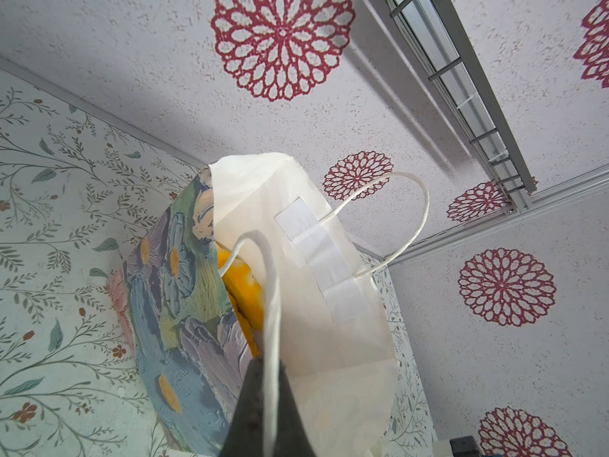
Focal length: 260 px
Operator: Can you tell if pixel (564, 421) is closer to the camera than pixel (2, 358)?
Robot: No.
Operator: Need depth of pixel (408, 352) from the camera. Tell me briefly.
Robot: About 0.828 m.
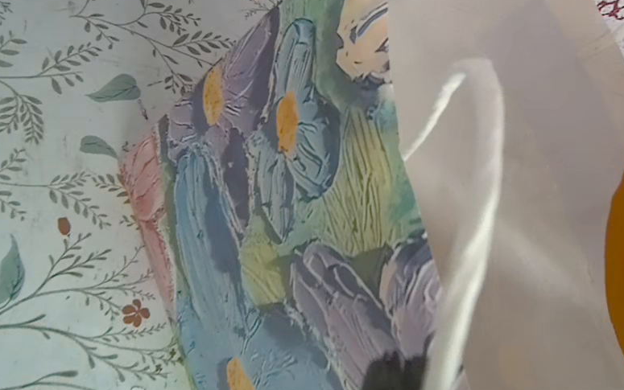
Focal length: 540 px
Operator: Can you tell if pixel (394, 352) is closer to the camera than pixel (71, 163)?
Robot: Yes.
Operator: Need depth of pixel (164, 287) from the camera. Tell me briefly.
Robot: About 0.365 m.
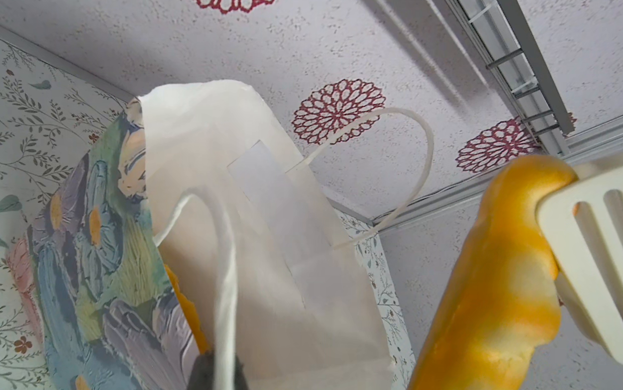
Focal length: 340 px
Operator: Can you tell if pixel (430, 91) is closer to the camera than pixel (565, 13)?
Robot: No.
Operator: Need depth of pixel (420, 275) from the camera. Tell me briefly.
Robot: About 1.018 m.
